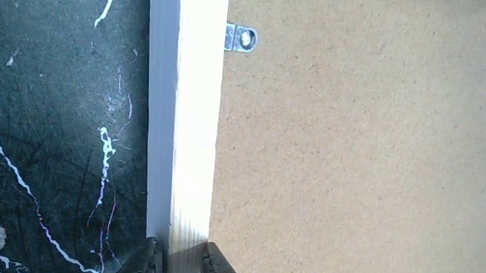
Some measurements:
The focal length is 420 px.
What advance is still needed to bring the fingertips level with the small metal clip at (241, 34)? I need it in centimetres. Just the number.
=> 4.2
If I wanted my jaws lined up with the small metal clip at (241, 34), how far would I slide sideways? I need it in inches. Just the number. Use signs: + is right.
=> 0.8
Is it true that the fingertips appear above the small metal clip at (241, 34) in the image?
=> no
